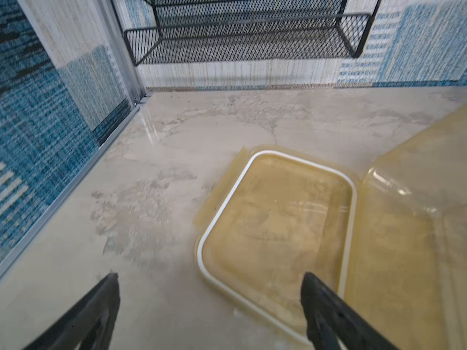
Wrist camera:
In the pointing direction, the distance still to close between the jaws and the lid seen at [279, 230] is 3.2 in.
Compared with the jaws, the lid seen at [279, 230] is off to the right.
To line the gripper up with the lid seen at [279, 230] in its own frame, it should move 2.6 in right and 1.8 in down.
